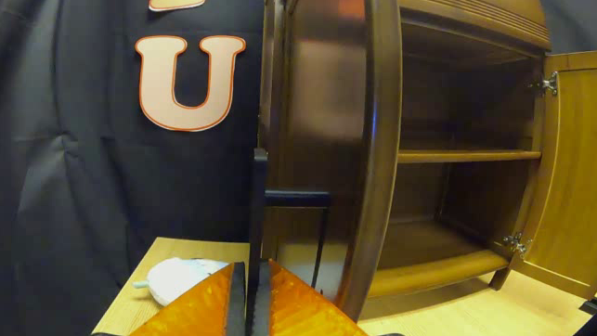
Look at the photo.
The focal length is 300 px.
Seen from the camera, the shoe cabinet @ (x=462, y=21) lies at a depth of 341 millimeters.
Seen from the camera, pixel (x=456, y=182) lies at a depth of 778 millimeters.
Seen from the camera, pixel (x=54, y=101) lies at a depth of 616 millimeters.
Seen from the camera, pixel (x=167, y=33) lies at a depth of 733 millimeters.
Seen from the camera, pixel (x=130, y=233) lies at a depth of 882 millimeters.
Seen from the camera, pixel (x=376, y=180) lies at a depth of 128 millimeters.
